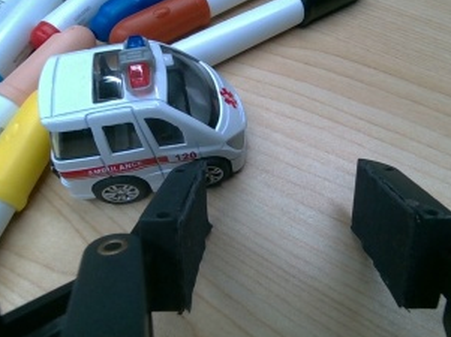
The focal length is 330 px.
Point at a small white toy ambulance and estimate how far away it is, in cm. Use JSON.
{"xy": [138, 120], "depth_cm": 8.7}
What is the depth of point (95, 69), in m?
0.090
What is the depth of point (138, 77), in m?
0.087
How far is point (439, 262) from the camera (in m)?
0.066
